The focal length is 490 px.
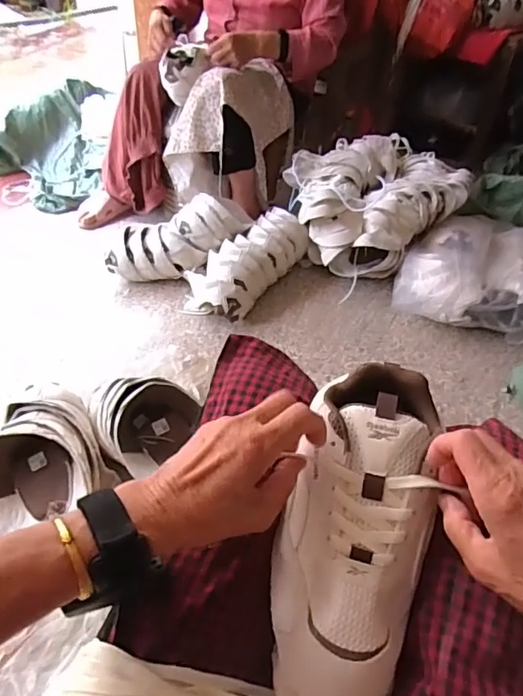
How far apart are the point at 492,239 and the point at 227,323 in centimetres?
70.0

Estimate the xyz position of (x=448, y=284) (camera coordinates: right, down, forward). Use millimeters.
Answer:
(427, -146, 1126)

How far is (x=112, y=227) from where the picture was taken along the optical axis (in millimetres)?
1503

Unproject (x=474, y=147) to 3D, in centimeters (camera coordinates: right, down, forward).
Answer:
(80.1, -75.5, 185.5)

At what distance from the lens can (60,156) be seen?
1698 millimetres

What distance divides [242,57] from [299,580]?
1243 mm

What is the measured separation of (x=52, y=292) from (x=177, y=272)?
34.0 cm

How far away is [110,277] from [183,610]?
1109mm

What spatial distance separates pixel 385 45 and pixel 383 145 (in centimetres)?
70.5

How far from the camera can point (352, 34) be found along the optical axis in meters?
1.528

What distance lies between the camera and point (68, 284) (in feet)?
4.325

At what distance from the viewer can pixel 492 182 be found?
1540 millimetres

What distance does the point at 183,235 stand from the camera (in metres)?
1.244

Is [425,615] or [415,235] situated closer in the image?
[425,615]

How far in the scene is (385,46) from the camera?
1784mm

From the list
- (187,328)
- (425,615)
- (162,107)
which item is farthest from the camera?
(162,107)

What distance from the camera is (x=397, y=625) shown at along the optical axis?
0.350 m

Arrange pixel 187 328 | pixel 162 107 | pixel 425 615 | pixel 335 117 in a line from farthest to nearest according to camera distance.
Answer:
pixel 335 117, pixel 162 107, pixel 187 328, pixel 425 615

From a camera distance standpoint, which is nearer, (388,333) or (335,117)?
(388,333)

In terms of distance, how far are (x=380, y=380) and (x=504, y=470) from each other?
13.6cm

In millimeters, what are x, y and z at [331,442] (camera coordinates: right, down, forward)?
(55, 74, 385)

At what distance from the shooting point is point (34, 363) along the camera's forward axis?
1081 millimetres

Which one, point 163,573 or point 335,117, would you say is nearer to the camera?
point 163,573
